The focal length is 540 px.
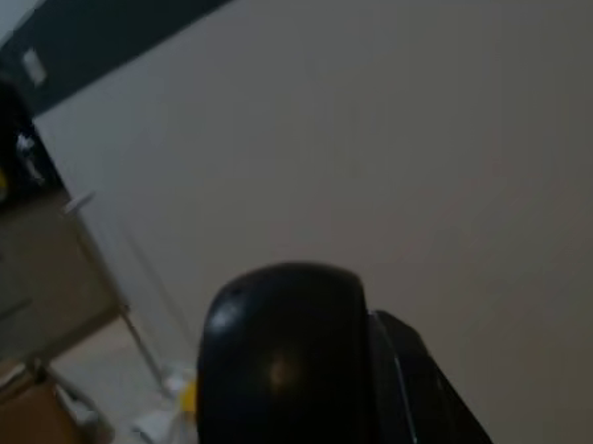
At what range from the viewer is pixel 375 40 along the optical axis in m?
0.532

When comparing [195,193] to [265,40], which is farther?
[195,193]

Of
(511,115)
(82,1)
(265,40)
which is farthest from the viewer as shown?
(82,1)

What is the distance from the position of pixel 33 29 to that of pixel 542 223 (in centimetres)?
95.3

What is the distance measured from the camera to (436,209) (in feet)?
1.914

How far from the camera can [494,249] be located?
1.834 feet

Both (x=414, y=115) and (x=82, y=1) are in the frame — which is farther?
(x=82, y=1)

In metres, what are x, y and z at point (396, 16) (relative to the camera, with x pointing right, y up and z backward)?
(0.093, 0.192, -0.504)

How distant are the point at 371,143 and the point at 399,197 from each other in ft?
0.226

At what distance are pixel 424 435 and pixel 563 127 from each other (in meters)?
0.446

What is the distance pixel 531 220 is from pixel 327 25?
28.3cm

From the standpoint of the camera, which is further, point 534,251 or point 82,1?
point 82,1

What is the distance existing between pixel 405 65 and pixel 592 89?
16.7cm

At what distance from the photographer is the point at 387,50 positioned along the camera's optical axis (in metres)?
0.528

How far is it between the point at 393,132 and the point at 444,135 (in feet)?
0.192

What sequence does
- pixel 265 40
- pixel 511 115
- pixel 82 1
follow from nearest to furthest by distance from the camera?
pixel 511 115, pixel 265 40, pixel 82 1

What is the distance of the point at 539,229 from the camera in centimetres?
51.4

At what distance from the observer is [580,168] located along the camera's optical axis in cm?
46.0

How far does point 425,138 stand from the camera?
0.548 m

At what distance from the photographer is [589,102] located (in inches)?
16.90

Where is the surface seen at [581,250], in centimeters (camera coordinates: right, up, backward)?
(26.4, -2.6, -49.7)

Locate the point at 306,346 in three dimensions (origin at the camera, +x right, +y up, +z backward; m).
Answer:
(0.001, -0.015, -0.065)

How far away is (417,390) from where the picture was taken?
0.252 ft
